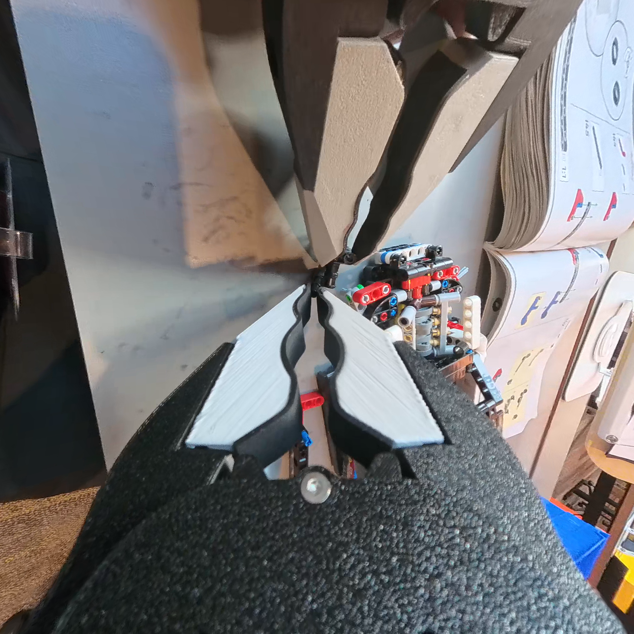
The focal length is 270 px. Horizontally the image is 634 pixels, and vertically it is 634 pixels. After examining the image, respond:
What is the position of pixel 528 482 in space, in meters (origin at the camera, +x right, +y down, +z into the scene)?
(0.045, 0.035, 0.056)

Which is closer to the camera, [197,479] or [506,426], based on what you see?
[197,479]

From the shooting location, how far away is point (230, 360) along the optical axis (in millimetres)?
87

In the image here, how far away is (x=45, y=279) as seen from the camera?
109 millimetres

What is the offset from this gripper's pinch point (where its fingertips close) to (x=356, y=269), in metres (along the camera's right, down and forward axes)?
(0.027, -0.018, 0.027)

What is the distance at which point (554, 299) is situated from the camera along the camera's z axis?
266 mm

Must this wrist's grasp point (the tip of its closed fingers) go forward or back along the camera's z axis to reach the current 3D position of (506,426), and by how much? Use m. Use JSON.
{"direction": "forward", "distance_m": 0.214}

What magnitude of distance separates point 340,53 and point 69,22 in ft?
0.34

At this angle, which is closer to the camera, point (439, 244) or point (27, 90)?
point (27, 90)

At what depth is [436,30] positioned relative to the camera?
0.09 m

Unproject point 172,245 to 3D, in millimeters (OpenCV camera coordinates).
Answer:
(-68, -34, 126)

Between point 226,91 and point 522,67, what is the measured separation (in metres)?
0.11

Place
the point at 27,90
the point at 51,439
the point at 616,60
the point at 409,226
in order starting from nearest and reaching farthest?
the point at 27,90 < the point at 51,439 < the point at 409,226 < the point at 616,60

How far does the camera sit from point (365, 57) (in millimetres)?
67

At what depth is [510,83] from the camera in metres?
0.09

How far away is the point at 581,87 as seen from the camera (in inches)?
8.06

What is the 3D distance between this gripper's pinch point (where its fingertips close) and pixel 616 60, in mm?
351

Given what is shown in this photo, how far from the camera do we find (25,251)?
0.10 metres

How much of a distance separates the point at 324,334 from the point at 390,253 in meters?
0.07

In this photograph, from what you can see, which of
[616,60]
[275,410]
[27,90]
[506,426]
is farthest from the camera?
[506,426]

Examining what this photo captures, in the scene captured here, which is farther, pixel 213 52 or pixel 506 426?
pixel 506 426

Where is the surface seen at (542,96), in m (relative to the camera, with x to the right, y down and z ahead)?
(0.157, -0.154, 0.185)

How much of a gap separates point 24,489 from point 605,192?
17.79 inches

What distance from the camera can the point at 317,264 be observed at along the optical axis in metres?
0.16

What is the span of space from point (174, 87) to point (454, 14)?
10.6cm

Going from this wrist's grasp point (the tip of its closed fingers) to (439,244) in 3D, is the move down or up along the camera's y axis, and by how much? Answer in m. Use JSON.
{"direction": "up", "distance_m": 0.044}

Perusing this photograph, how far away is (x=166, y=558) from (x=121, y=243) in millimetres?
120
